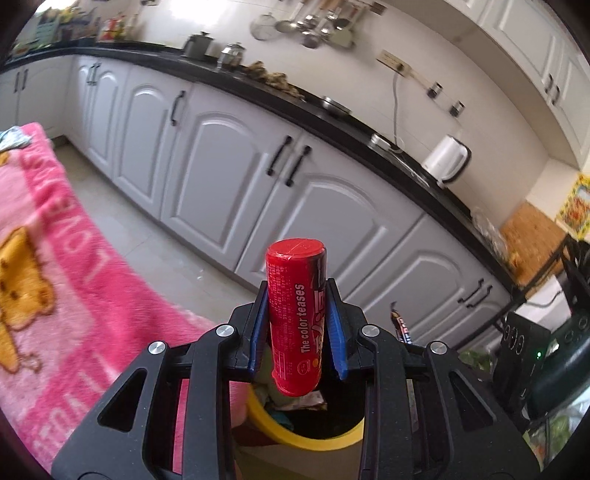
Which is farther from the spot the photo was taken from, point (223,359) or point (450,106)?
Point (450,106)
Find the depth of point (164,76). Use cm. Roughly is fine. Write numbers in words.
Fifty-four centimetres
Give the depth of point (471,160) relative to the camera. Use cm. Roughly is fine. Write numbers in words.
Eighty-six centimetres
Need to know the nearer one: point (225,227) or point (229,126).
Point (229,126)
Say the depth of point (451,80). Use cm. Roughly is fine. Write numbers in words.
Seventy-one centimetres
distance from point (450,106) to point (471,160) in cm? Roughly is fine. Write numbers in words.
Thirty centimetres
